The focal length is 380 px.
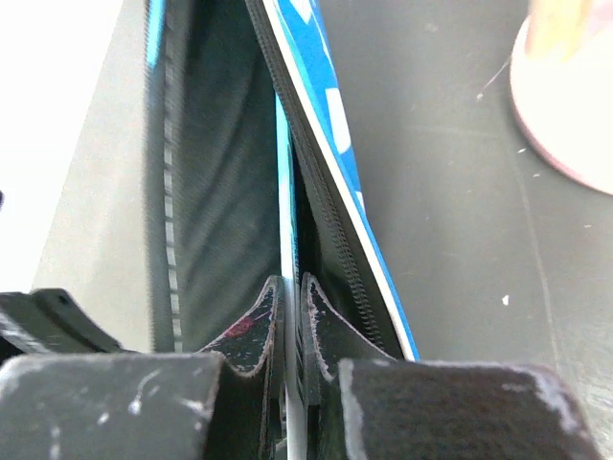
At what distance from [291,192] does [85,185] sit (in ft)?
1.392

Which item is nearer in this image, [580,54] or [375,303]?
[375,303]

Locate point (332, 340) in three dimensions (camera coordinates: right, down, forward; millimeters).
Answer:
(6, 25, 86)

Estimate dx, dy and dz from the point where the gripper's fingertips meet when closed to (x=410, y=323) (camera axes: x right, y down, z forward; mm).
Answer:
(80, 46, 124)

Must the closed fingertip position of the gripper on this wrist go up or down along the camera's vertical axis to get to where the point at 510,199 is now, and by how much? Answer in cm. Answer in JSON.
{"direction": "up", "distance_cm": 4.4}

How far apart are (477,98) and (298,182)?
0.210m

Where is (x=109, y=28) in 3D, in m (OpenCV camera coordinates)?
(-0.295, -0.307, 0.556)

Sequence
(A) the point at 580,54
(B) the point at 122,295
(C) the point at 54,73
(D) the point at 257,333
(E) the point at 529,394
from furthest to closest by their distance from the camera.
(C) the point at 54,73 → (B) the point at 122,295 → (A) the point at 580,54 → (D) the point at 257,333 → (E) the point at 529,394

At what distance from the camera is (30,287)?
1.548ft

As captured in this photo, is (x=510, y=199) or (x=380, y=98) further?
(x=380, y=98)

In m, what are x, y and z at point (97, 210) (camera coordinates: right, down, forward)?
(-0.250, -0.027, 0.444)

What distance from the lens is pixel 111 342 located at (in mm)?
160

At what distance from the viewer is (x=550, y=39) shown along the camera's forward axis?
227 mm

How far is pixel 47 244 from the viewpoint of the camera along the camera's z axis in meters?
0.473

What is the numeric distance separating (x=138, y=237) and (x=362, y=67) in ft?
0.942

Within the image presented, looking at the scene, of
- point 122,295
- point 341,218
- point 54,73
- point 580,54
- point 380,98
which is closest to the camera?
point 341,218

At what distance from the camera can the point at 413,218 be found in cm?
28.7

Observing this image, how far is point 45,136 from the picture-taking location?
19.81 inches

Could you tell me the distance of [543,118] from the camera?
237 millimetres

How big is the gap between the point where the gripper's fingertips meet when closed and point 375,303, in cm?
3.6

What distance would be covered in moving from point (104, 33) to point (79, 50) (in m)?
0.048

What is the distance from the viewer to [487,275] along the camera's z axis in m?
0.258

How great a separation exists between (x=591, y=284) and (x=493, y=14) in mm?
213

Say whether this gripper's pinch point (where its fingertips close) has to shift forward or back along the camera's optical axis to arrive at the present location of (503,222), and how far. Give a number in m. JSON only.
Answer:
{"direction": "forward", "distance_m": 0.111}

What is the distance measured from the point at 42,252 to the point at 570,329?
1.837 ft

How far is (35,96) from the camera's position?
19.10 inches

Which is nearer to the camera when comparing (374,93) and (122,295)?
(374,93)
